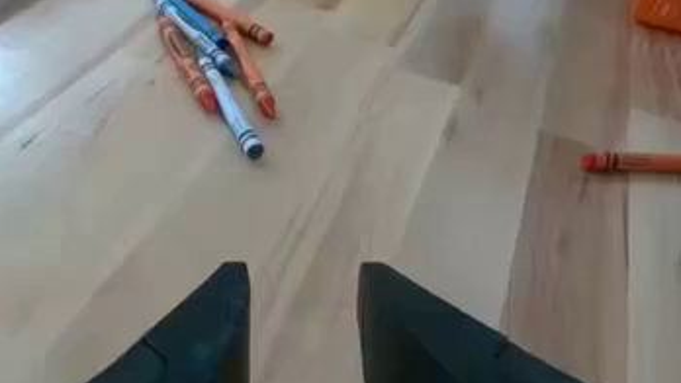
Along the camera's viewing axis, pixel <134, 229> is 24 cm out.
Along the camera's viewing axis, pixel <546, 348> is 24 cm out.
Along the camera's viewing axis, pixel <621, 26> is 45 cm out.
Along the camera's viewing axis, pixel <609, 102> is 37 cm out.
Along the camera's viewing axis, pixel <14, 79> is 30 cm out.
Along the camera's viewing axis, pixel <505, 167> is 31 cm out.
